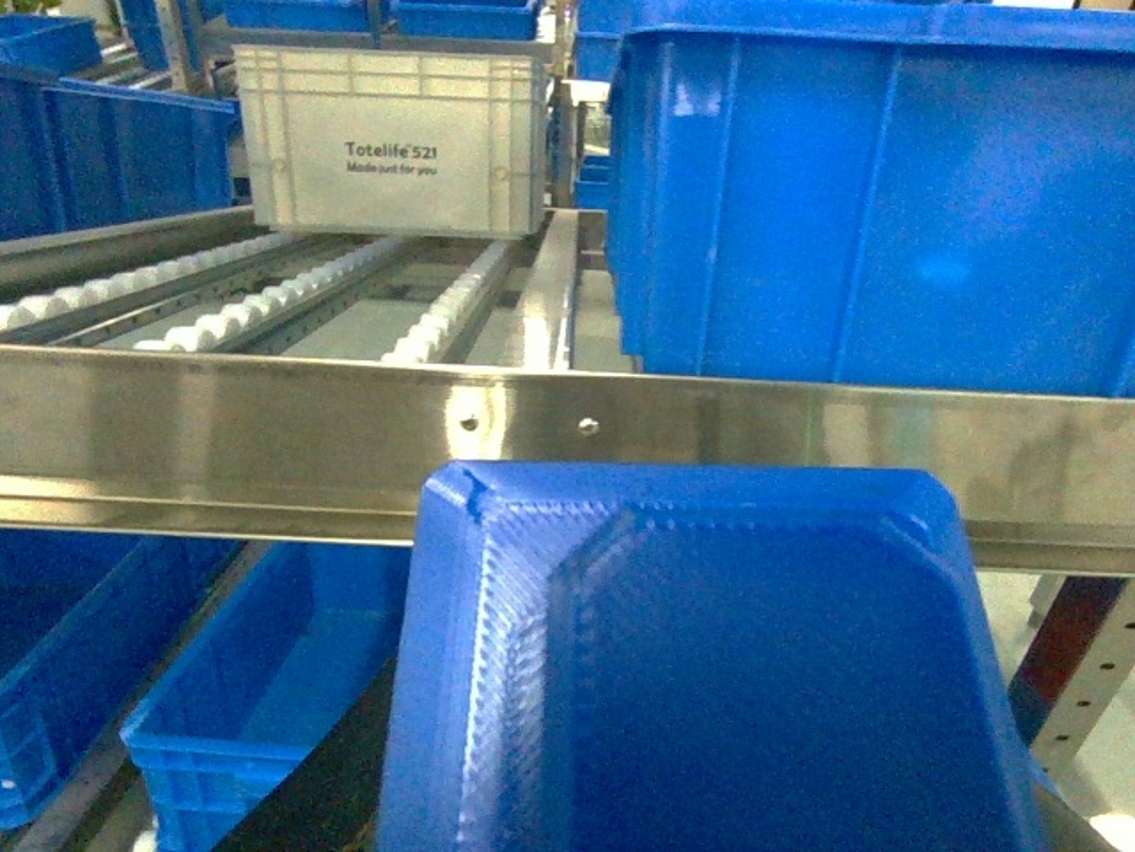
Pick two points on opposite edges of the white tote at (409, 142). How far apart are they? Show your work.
Physical size ≈ 37.5 cm
Endpoints: (245, 136), (543, 148)
Apparent size = √((543 − 245)² + (148 − 136)²) = 298 px
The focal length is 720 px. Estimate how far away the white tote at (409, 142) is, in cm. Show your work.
Depth = focal length × physical size ÷ apparent size = 720 × 37.5 ÷ 298 = 90.6 cm
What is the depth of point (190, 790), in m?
0.626
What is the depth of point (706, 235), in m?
0.319
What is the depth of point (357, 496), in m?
0.357
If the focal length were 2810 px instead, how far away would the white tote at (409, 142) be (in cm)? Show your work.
Depth = focal length × physical size ÷ apparent size = 2810 × 37.5 ÷ 298 = 353.6 cm
